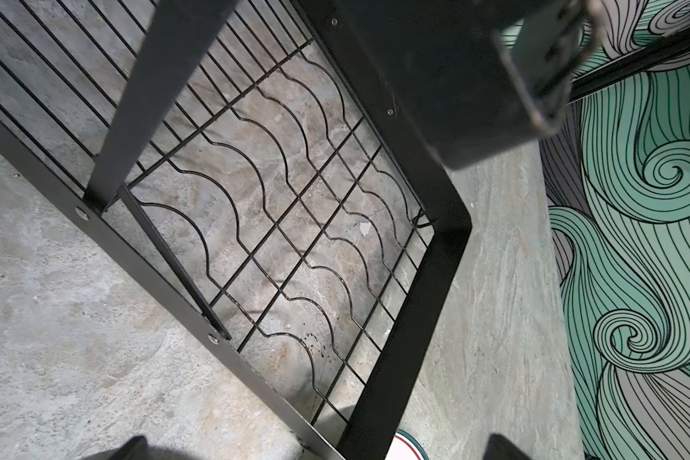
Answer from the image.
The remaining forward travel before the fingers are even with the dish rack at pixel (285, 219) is 214 mm.
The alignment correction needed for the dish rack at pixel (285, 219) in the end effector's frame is 28 mm to the left and 25 mm down.
